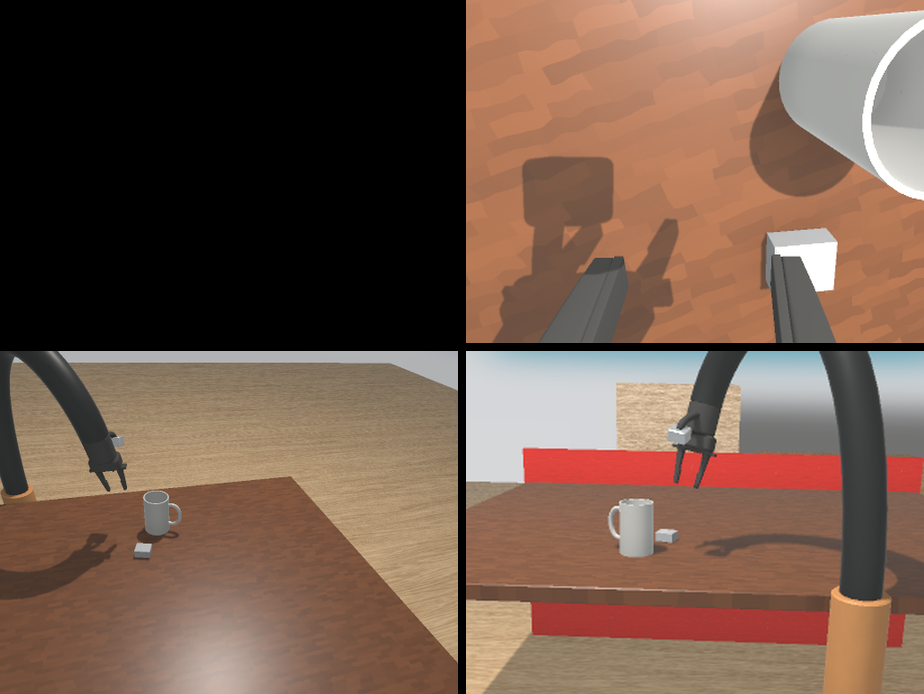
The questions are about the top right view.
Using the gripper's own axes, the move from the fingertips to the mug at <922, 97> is 10.5 cm right, 0.1 cm up and 12.2 cm forward.
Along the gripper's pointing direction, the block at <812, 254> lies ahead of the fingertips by 11.4 cm.
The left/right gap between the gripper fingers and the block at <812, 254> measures 5.4 cm right.
